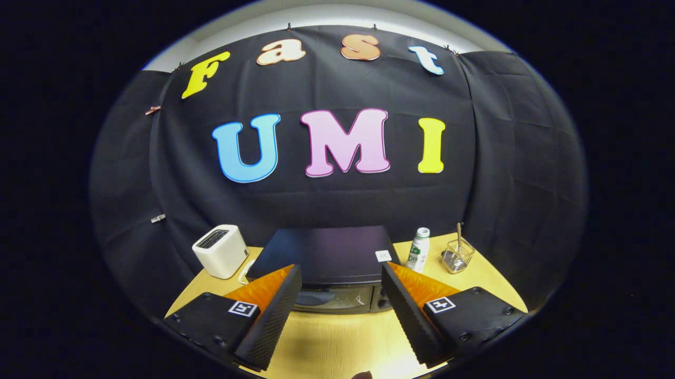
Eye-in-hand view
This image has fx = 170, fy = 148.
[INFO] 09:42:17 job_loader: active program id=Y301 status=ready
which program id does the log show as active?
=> The active program id is Y301.
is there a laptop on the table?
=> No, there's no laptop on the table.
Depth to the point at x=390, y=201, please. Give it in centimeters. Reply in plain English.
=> 81.7 cm from the camera.
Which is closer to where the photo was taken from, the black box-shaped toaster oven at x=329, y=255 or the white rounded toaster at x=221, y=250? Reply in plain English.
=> Closer: the black box-shaped toaster oven
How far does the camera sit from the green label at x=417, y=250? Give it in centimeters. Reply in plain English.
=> That's 43.1 cm.
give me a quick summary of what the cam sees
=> A two-jaw gripper faces a wooden table with a white toaster, a black box-shaped appliance, a bottle and a glass, in front of a black curtain with colourful letters.
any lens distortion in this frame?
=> Yes, strong fisheye with dark corners.
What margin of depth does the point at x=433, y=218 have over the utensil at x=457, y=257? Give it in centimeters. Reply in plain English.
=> 40.9 cm, approximately.
